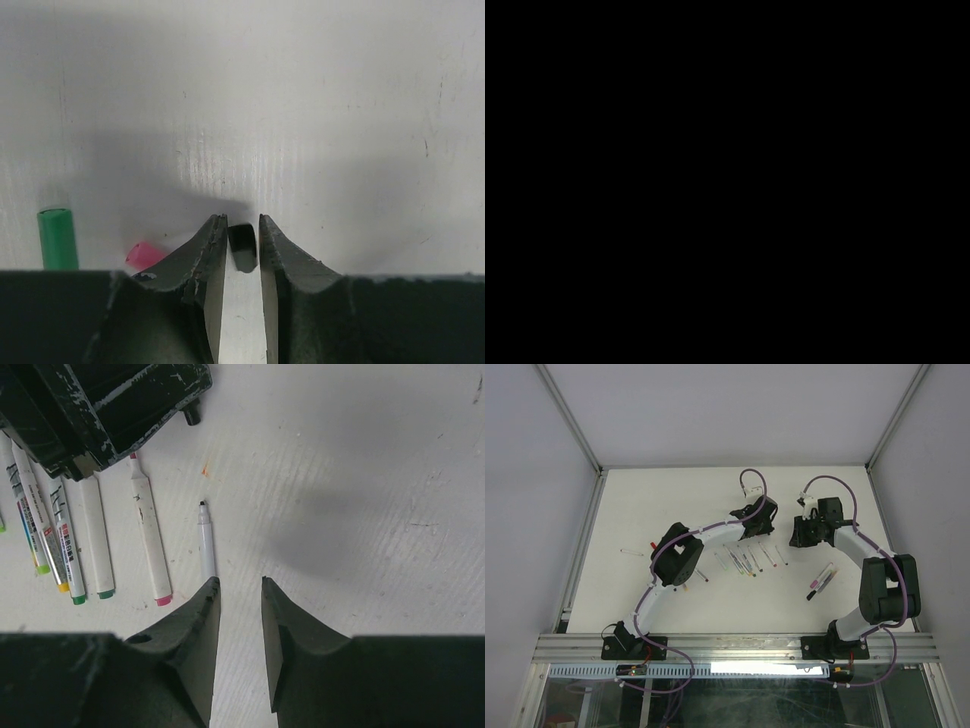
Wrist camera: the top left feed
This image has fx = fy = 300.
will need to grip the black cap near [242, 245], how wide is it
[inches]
0.5 inches
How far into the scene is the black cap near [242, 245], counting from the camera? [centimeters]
13.9 centimeters
